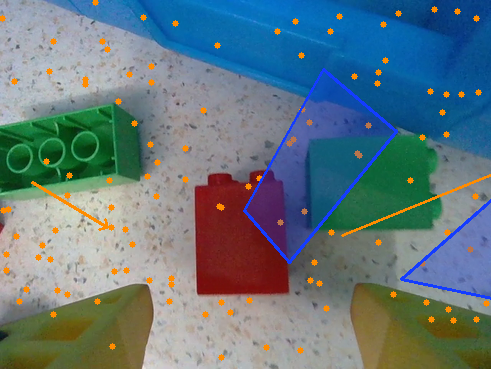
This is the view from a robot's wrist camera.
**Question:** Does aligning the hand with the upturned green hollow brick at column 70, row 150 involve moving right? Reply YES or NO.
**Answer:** NO

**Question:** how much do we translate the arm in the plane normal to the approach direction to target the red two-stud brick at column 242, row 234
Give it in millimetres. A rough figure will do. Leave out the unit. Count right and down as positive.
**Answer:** [-3, -12]

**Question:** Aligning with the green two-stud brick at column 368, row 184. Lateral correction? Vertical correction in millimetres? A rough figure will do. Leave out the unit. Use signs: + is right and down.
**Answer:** [39, -29]

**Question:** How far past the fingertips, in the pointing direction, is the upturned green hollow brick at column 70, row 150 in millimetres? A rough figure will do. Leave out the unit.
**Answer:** 58

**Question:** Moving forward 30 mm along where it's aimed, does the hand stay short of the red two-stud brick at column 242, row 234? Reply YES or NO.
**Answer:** NO

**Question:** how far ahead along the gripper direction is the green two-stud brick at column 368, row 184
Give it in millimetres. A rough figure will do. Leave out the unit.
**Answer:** 22

